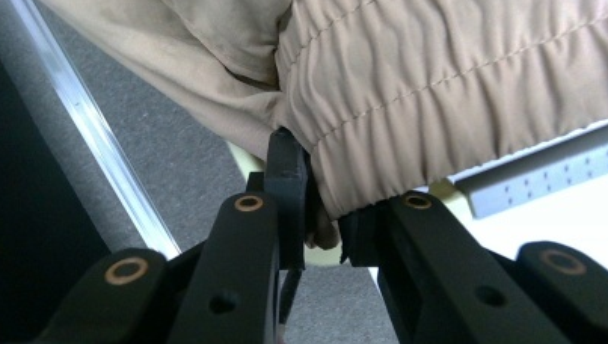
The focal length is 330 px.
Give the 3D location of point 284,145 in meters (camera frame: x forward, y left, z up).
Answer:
(0.098, 0.006, 0.008)

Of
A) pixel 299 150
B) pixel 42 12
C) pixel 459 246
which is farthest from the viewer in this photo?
pixel 42 12

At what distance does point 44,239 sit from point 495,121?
1022 millimetres

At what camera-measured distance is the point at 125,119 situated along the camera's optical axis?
2.892 feet

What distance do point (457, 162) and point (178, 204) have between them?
944 mm

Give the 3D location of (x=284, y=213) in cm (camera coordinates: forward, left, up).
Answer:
(8.4, 0.5, -1.1)

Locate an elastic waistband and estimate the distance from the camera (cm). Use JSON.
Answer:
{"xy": [447, 91], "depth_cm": 7.3}

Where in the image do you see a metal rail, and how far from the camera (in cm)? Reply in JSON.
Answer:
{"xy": [92, 130], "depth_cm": 89.6}

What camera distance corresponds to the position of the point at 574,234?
0.187m

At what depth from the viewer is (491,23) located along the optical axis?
69 millimetres

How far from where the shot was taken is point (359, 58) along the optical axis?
3.09 inches

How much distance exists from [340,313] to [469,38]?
101.4cm

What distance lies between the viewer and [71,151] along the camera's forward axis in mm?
916

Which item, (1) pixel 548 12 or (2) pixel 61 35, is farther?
(2) pixel 61 35

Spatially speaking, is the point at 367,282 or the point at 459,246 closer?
the point at 459,246

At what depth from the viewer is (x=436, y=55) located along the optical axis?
0.073 metres

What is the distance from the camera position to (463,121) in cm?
7.4

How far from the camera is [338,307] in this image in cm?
97.0
